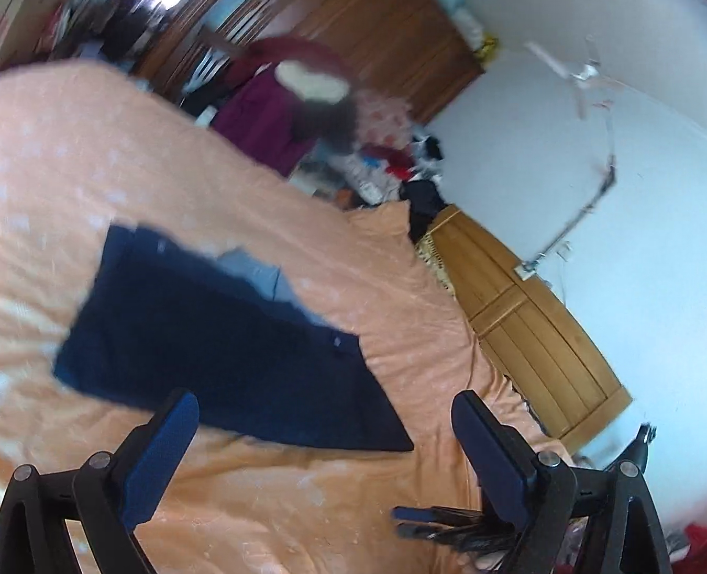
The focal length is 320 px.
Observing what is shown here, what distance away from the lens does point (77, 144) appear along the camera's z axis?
1.389 feet

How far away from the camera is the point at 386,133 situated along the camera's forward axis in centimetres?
185.2

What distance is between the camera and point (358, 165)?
5.989 ft

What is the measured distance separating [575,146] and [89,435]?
7.328 feet

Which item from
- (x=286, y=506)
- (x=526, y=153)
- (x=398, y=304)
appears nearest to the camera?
(x=286, y=506)

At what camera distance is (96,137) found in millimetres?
488

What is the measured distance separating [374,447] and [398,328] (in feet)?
1.675

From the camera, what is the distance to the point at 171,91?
58.99 inches

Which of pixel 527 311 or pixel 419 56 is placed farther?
pixel 419 56

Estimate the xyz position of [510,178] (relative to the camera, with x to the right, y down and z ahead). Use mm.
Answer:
(968, -670, 1734)

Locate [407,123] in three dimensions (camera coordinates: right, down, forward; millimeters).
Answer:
(369, -1077, 1920)

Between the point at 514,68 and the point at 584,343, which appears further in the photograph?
the point at 514,68

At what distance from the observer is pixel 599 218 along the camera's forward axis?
4.177 feet

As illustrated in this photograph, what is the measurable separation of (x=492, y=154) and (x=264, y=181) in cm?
154.3

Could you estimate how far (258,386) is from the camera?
0.401 metres

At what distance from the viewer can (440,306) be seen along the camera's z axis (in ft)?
4.130

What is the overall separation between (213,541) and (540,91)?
2.670 meters

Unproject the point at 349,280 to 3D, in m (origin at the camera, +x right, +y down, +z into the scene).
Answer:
(-0.011, -0.020, 0.958)

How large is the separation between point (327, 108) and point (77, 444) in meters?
1.760

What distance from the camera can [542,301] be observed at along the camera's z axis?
134.9 centimetres

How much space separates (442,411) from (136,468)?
0.839 metres

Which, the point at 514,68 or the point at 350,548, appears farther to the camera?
the point at 514,68

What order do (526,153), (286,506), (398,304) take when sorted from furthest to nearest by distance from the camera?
(526,153) > (398,304) > (286,506)
